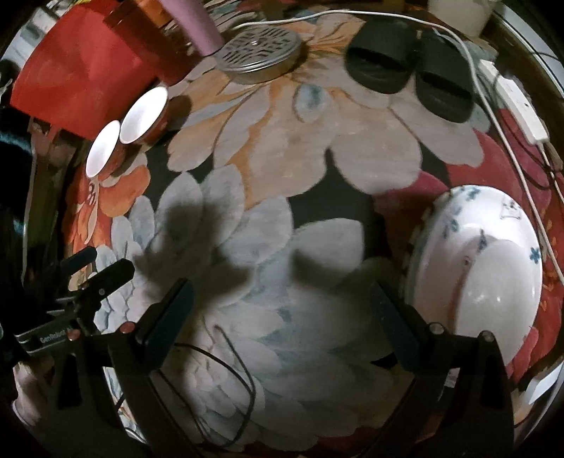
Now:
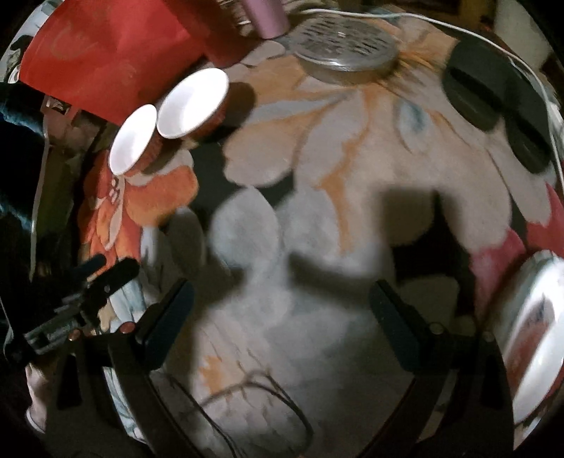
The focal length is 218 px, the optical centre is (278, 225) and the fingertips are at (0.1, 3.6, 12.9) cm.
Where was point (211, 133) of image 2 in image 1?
[159, 138]
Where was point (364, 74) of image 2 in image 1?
[270, 71]
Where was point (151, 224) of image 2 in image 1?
[118, 214]
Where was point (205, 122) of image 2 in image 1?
[152, 128]
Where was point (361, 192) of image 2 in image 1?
[261, 160]
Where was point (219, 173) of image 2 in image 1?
[164, 166]
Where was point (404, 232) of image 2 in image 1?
[298, 185]
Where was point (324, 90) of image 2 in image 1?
[240, 90]
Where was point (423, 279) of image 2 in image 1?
[322, 222]
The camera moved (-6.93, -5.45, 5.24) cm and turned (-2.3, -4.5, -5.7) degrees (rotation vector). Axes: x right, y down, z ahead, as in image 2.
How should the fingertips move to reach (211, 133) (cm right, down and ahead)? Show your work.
Match in image 1: (159, 138)
Lens distortion: too large to triangulate
Depth by eye ≈ 25.5 cm
Right of the camera ≈ -8.7 cm
Down from the camera ≈ -11.9 cm
From the fingertips = (right, down, depth) - fingertips = (-8.7, -11.9, 25.5) - (0.1, 3.6, 12.9) = (-8.8, -15.5, 12.6) cm
Between the fingers? no
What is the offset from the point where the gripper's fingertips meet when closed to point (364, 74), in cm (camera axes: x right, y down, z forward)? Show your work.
Match in image 1: (270, 71)
Lens distortion: too large to triangulate
Depth by eye ≈ 18.9 cm
Right of the camera ≈ 9.8 cm
Down from the camera ≈ -17.2 cm
From the fingertips = (right, down, depth) - fingertips = (9.8, -17.2, 18.9) - (0.1, 3.6, 12.9) = (9.7, -20.8, 6.0) cm
Between the fingers? no
